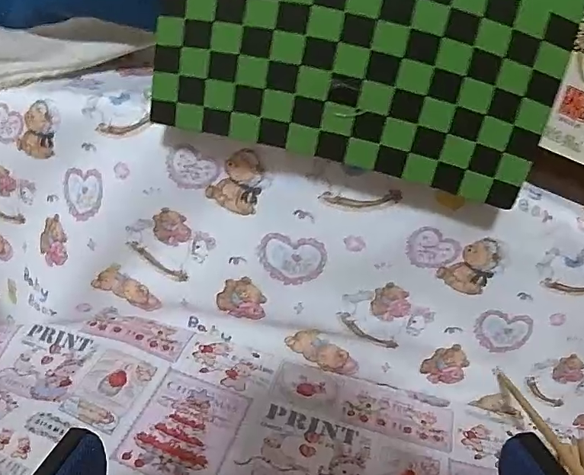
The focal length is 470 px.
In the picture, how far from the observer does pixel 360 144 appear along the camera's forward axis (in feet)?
0.66

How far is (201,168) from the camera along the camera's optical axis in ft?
0.80

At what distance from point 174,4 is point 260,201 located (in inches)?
4.34

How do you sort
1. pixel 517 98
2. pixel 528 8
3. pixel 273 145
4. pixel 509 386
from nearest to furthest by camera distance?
pixel 528 8, pixel 517 98, pixel 273 145, pixel 509 386

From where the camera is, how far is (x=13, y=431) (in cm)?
20.7

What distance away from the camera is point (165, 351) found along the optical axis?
0.915ft

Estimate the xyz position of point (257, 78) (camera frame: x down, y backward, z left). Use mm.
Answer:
(-69, -194, 15)

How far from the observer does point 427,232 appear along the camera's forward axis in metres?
0.24

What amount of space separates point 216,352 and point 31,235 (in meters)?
0.15

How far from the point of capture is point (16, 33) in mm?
249

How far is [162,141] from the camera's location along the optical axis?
0.24 m

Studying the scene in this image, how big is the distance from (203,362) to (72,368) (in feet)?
0.27

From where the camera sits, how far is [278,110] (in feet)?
0.65

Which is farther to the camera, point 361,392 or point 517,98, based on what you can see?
point 361,392

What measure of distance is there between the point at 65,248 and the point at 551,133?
0.975 feet

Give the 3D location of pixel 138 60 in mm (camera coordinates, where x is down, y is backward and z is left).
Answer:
(-123, -293, 104)

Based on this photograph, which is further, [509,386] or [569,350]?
[509,386]

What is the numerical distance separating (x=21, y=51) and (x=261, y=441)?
28.3 cm

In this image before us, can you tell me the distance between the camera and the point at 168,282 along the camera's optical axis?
0.921 ft

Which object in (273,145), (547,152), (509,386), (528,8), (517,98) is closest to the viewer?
(528,8)

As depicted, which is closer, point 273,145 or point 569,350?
point 273,145

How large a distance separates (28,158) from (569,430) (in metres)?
0.41

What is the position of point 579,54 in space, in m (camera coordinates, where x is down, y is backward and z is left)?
(-0.103, -0.202, -0.150)
